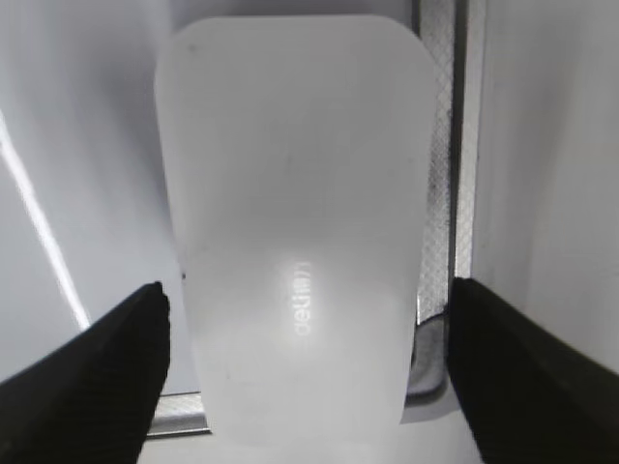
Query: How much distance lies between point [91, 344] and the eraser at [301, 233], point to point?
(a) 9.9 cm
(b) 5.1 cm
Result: b
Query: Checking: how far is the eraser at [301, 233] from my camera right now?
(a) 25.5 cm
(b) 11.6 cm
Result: b
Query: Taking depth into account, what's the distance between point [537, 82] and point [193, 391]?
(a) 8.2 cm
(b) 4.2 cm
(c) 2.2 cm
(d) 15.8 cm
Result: d
